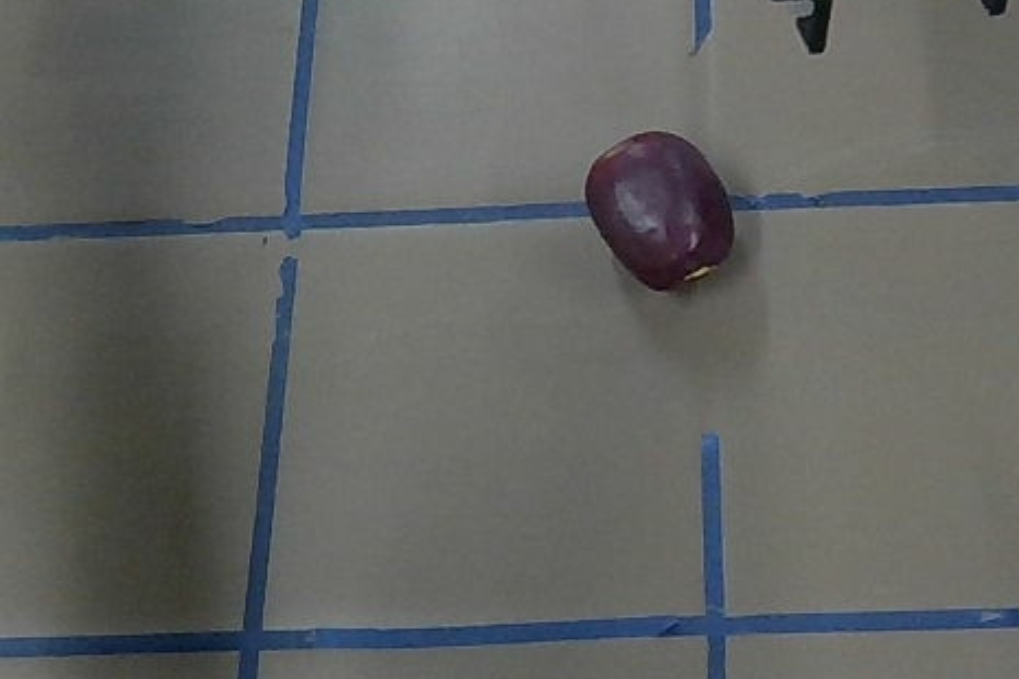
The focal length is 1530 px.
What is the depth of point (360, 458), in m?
0.833
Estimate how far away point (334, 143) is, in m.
0.913
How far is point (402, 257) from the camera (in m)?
0.879
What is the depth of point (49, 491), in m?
0.834
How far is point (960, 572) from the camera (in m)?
0.791
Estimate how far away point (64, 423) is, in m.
0.850
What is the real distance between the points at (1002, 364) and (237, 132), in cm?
46.9
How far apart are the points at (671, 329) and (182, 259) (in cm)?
28.9
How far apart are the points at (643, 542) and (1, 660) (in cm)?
34.0
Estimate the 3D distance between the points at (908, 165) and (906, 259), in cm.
6.1
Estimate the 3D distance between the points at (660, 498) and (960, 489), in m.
0.158
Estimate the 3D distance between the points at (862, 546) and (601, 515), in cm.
13.8
